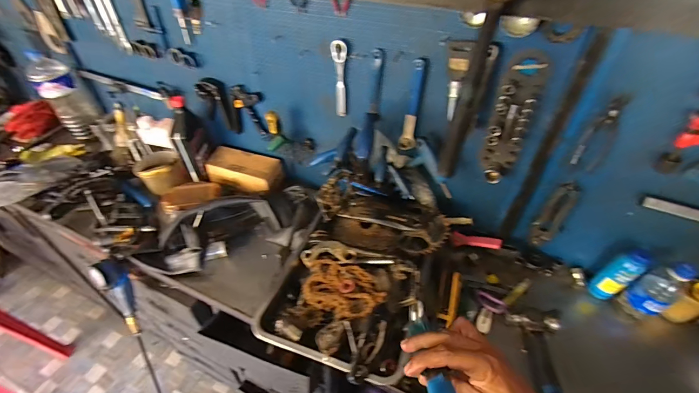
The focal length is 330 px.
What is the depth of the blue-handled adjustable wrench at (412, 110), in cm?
68.9
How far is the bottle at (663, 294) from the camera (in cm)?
66.5
